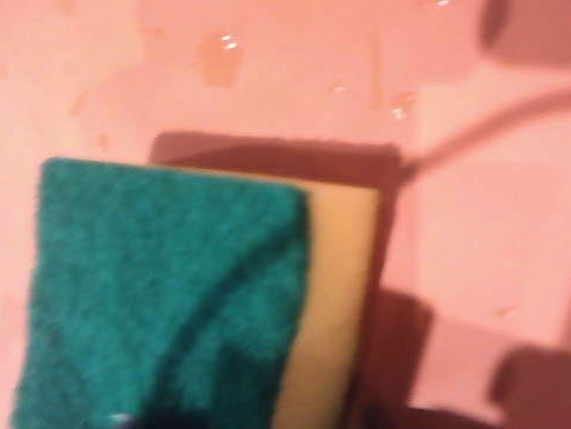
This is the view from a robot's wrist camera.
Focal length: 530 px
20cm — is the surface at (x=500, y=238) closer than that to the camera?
Yes.
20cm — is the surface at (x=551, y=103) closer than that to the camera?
Yes.
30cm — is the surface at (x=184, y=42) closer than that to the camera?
Yes.
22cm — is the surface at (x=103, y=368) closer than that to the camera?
Yes.
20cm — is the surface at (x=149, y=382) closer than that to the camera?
Yes.
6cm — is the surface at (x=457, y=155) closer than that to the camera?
No.
